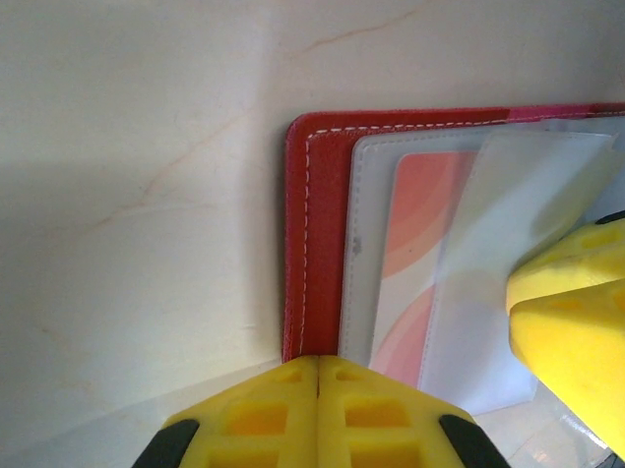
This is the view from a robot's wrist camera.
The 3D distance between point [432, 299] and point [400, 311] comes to 1 cm.
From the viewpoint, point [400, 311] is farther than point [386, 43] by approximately 2 cm.
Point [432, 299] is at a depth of 10 cm.
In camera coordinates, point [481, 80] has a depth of 9 cm.
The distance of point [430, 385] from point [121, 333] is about 9 cm.
